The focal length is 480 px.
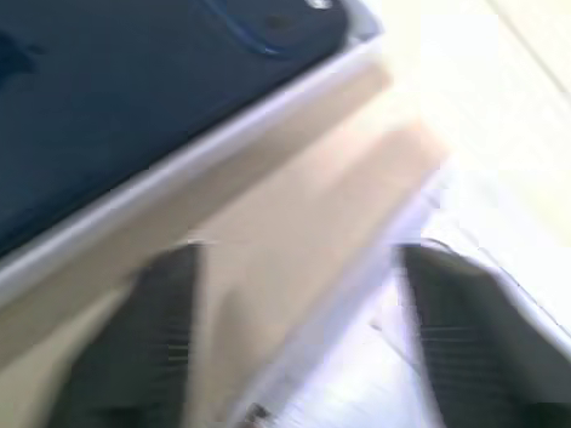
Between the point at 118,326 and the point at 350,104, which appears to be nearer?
the point at 118,326

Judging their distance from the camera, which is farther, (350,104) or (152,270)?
(350,104)

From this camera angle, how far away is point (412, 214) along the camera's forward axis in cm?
18.2

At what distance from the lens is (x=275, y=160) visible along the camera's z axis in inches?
6.41

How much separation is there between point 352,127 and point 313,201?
41 millimetres

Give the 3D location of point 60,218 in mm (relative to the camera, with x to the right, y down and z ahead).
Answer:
(-50, 1, 103)

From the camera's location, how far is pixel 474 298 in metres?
0.08

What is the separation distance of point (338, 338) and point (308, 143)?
0.227 feet

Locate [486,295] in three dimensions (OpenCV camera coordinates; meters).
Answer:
(0.032, 0.013, 0.077)

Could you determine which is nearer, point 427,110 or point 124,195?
point 124,195

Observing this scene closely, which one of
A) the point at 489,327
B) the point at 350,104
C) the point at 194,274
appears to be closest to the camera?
the point at 489,327

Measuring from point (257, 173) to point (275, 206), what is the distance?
0.01 meters

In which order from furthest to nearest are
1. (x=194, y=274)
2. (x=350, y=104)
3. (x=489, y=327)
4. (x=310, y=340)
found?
1. (x=350, y=104)
2. (x=310, y=340)
3. (x=194, y=274)
4. (x=489, y=327)

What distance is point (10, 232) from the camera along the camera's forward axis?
0.10m

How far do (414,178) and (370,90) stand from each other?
0.137 ft

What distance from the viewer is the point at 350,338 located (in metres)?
0.15

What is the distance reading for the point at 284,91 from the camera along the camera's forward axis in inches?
6.03

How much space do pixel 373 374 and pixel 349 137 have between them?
87 mm

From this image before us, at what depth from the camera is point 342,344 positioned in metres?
0.15

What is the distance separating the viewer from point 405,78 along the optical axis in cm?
21.6

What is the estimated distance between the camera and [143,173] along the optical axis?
117 mm

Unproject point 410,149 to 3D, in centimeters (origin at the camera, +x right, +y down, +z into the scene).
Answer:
(5.0, -2.6, 19.8)

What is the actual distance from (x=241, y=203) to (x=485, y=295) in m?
0.09
